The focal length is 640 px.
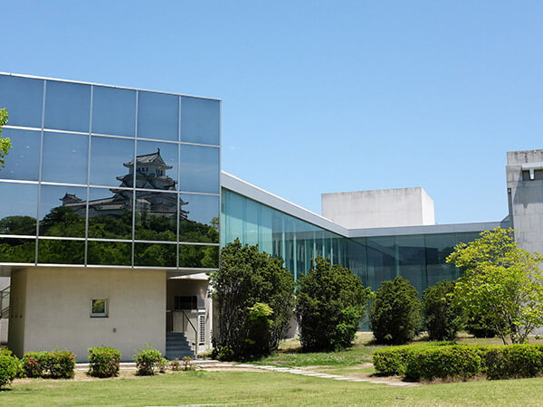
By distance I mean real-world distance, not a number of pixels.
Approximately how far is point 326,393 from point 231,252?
1286 cm

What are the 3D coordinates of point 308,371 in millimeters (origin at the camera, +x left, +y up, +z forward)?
(-1331, -6114, 23263)

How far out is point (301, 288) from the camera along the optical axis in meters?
30.8

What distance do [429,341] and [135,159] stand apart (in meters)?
17.7

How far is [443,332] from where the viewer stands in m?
32.6

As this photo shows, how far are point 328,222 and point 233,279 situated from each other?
51.5 ft

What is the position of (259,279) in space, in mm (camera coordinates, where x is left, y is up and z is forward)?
(519, -3193, 26933)

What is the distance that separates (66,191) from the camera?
72.4 ft

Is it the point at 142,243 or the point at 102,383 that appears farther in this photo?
the point at 142,243

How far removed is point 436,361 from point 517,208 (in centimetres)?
2293

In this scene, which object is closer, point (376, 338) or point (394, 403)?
point (394, 403)

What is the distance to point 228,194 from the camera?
30128 millimetres

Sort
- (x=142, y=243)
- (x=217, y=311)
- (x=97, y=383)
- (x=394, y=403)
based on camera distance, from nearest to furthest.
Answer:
(x=394, y=403) < (x=97, y=383) < (x=142, y=243) < (x=217, y=311)

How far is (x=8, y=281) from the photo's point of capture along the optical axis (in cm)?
3799

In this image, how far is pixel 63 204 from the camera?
21.9m

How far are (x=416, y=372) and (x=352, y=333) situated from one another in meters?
11.2

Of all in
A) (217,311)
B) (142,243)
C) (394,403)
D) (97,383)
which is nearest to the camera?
(394,403)

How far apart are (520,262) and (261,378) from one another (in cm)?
982

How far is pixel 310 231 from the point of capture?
39549mm

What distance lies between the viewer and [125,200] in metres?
23.0

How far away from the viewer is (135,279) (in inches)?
952

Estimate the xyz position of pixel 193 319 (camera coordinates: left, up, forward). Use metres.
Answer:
(3.68, -5.46, 29.86)

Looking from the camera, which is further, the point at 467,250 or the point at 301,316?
the point at 301,316
